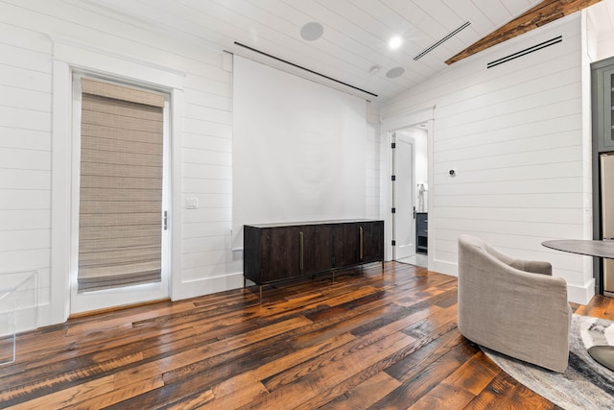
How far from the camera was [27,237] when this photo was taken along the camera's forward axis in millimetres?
2439

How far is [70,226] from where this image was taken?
2668 mm

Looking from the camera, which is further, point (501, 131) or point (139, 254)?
point (501, 131)

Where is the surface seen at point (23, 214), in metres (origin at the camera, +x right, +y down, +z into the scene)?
(-2.54, 0.09, 2.42)

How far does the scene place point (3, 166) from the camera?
234 centimetres

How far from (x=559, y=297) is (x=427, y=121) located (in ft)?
11.0

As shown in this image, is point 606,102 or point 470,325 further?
point 606,102

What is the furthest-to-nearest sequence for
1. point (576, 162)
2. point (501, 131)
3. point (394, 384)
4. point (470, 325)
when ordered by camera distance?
point (501, 131), point (576, 162), point (470, 325), point (394, 384)

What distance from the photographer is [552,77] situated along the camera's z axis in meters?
3.21

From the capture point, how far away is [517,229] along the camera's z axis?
11.4 ft

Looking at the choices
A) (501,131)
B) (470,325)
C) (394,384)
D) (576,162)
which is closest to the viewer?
(394,384)

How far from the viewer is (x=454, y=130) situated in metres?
4.11

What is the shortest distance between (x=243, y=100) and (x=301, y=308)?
268 cm

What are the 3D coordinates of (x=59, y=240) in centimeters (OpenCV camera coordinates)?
(-234, 33, 254)

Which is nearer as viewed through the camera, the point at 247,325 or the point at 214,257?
the point at 247,325

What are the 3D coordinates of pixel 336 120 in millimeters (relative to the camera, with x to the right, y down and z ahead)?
(486, -1403, 4484)

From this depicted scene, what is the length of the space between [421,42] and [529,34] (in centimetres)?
126

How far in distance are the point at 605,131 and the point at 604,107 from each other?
0.96ft

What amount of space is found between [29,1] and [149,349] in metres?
3.24

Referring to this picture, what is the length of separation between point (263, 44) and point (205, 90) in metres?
0.92

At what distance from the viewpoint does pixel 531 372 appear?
5.92ft

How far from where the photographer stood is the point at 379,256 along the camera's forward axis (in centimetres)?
439

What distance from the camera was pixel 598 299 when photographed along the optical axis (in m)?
3.15
